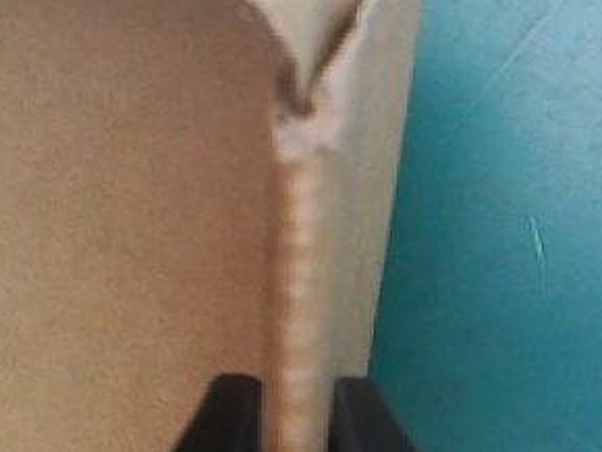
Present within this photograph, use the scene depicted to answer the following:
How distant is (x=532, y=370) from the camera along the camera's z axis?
8.52 inches

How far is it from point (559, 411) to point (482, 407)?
0.016 m

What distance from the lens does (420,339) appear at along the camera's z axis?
8.75 inches

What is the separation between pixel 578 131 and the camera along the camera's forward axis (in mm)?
214

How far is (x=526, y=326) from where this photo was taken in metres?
0.217

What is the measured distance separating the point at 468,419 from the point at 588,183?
5.6 centimetres

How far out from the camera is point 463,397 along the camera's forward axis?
0.721ft

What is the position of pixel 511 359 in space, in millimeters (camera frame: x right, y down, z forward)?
(44, 28, 217)

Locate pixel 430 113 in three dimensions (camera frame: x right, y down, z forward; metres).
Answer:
(0.028, -0.025, 0.221)

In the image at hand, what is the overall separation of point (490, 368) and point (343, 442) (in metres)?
0.122

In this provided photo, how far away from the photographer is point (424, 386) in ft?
0.728

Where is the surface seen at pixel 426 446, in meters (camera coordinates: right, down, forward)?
(0.027, 0.047, 0.222)

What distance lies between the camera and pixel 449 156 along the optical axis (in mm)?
220

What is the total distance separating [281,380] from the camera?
0.101 m

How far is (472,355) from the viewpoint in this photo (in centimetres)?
21.9
